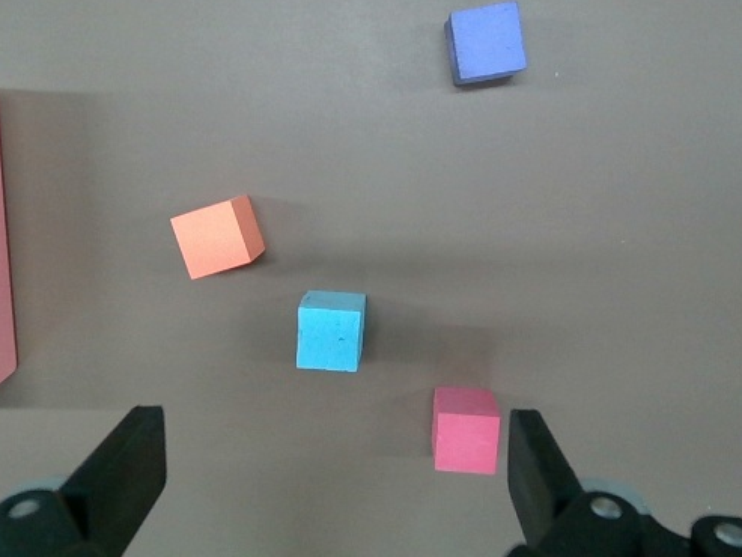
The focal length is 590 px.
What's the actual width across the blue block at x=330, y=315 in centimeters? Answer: My estimate is 5.9 centimeters.
